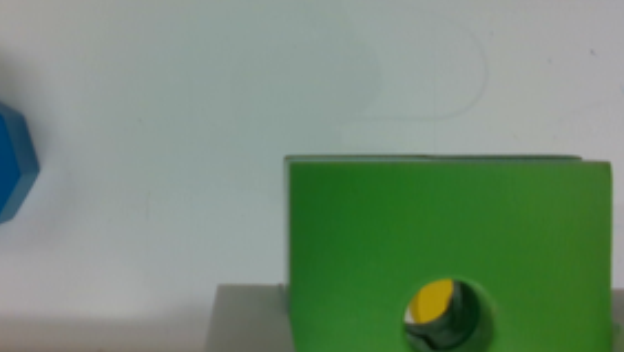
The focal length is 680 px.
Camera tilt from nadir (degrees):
7°
